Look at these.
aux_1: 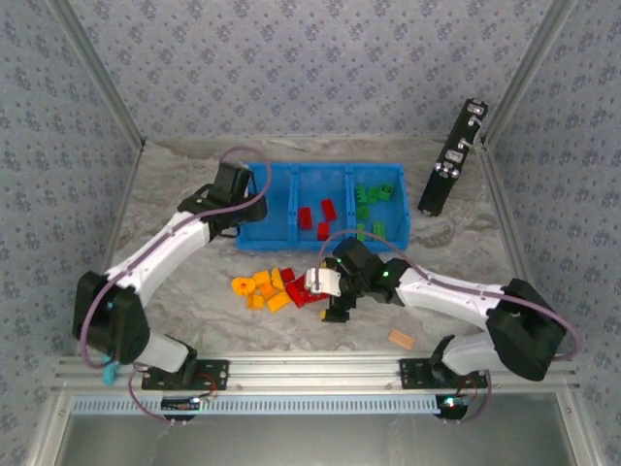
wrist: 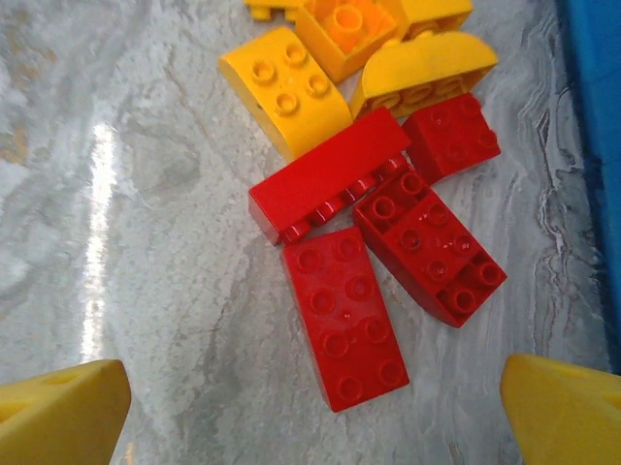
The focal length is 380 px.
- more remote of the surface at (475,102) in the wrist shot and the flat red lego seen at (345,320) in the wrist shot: surface at (475,102) in the wrist shot
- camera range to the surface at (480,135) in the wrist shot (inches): 6
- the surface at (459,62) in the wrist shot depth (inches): 6
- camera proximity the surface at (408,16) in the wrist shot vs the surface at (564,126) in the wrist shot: surface at (408,16) in the wrist shot
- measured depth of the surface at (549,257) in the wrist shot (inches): 7
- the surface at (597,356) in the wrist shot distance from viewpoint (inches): 7
